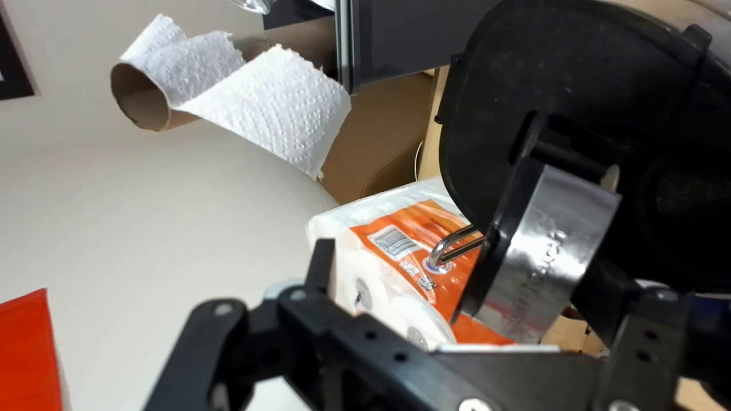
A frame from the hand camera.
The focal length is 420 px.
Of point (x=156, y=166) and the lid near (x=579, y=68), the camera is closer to the lid near (x=579, y=68).
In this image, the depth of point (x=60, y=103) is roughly 114.2 centimeters.
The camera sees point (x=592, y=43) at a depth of 19.0 centimeters.
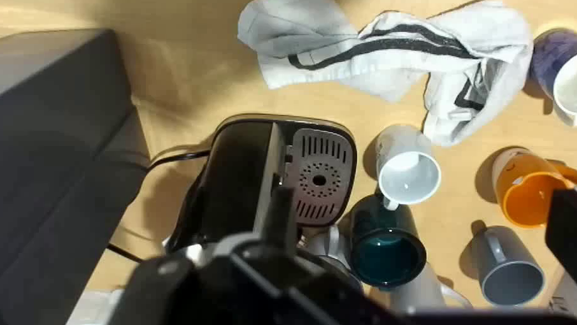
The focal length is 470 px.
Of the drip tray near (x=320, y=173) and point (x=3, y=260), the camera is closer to point (x=3, y=260).
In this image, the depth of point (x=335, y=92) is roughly 59.4 centimeters.
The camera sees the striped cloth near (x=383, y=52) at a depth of 52.2 centimeters.
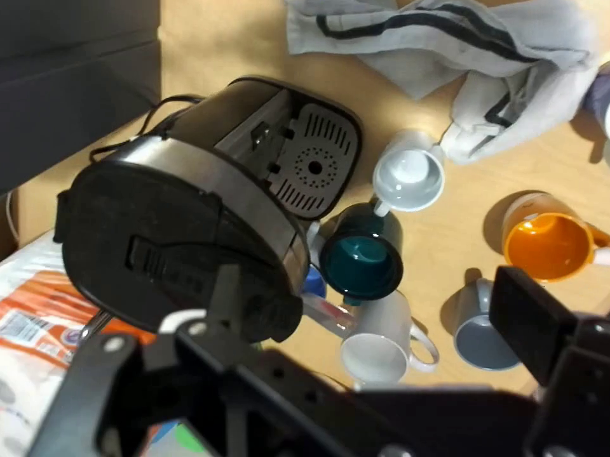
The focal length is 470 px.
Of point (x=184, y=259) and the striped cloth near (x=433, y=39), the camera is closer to point (x=184, y=259).
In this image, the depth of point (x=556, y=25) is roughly 46.7 centimeters.
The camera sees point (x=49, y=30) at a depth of 39.4 centimeters.
